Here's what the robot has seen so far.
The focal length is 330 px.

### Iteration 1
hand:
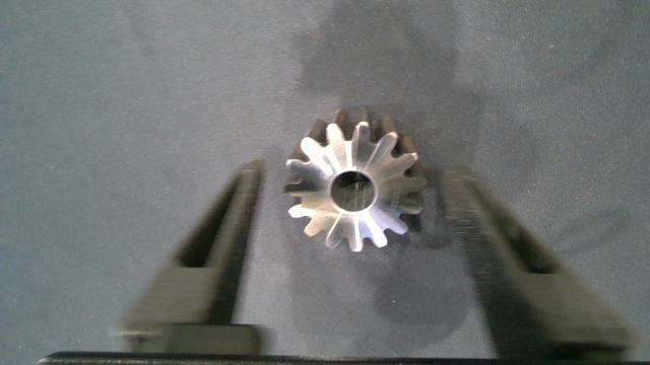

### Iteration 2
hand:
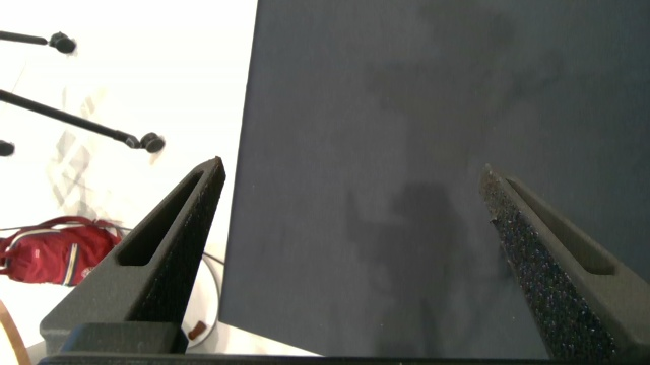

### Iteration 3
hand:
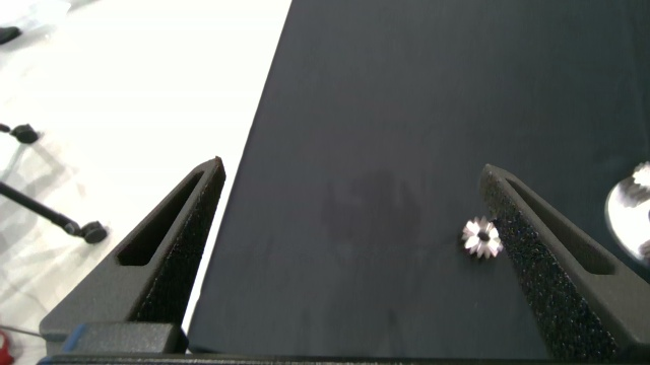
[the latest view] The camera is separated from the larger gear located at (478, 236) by 420 mm.

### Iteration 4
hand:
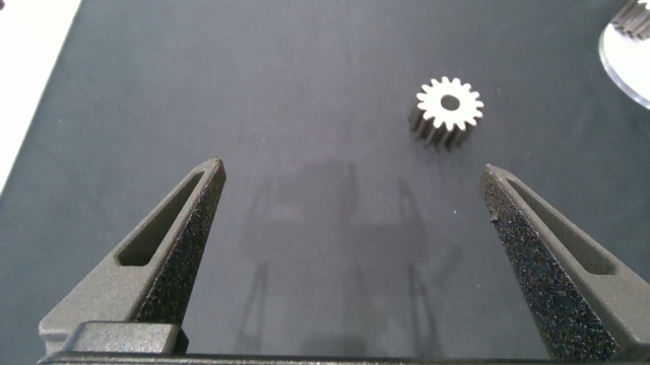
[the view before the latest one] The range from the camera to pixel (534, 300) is 92 mm.
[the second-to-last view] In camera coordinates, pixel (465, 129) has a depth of 515 mm.
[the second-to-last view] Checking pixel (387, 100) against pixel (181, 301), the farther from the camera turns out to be pixel (387, 100).
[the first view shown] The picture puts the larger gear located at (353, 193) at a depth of 114 mm.
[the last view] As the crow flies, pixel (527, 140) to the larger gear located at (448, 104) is 79 mm.
